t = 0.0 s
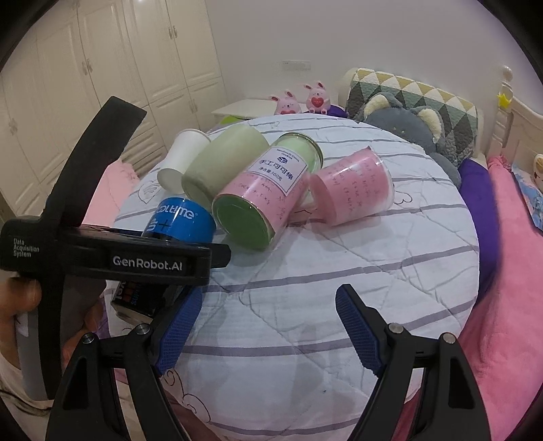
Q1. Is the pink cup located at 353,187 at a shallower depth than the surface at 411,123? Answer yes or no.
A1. Yes

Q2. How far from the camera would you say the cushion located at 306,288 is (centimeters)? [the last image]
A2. 16.5 centimetres

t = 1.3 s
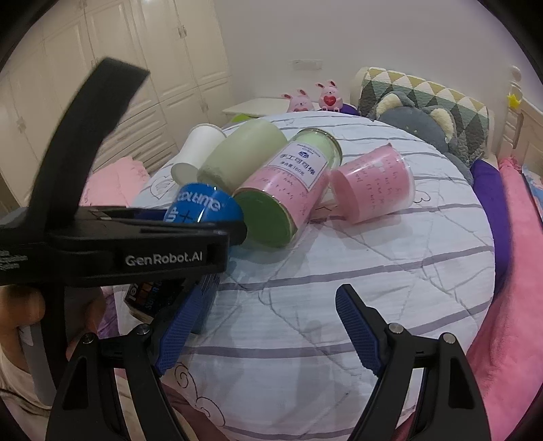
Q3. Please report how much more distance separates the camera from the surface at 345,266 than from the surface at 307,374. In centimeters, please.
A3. 5.3 centimetres

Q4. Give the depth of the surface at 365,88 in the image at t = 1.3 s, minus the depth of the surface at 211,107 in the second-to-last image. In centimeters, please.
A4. -101.5 centimetres

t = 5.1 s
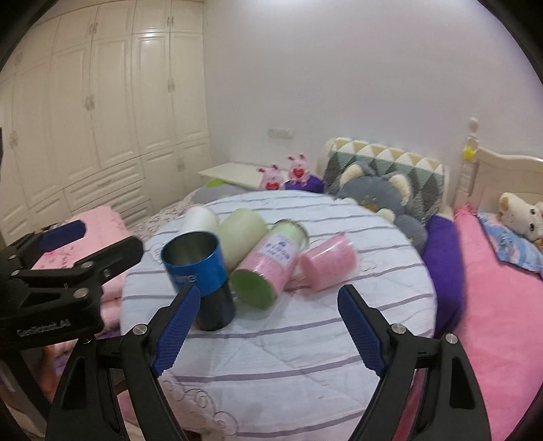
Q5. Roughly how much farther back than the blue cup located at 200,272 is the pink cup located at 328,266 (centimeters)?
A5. 7.5 centimetres

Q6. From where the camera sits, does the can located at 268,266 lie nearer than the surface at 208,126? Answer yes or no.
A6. Yes

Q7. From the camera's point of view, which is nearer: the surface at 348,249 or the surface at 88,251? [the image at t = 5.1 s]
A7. The surface at 348,249

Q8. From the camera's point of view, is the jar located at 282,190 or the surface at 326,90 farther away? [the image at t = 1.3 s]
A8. The surface at 326,90

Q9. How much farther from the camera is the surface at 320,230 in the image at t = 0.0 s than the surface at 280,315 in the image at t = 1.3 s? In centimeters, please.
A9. 5.7 centimetres

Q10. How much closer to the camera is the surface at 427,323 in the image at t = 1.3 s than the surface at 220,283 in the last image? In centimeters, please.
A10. 9.8 centimetres

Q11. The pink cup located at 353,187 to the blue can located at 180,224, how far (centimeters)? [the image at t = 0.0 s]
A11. 15.1 centimetres

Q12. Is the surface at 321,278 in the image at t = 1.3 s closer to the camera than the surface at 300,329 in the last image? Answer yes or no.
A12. Yes

